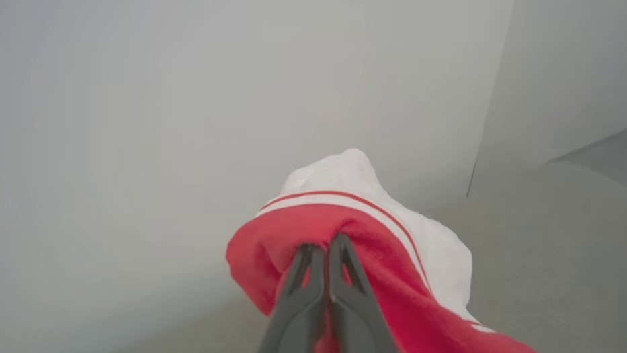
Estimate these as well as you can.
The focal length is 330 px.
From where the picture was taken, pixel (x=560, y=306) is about 0.40 metres away.
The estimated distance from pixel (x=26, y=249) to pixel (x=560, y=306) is 0.71 metres.
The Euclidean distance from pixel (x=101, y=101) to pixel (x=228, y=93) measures 0.14 metres.
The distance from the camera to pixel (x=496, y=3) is 0.55 metres.
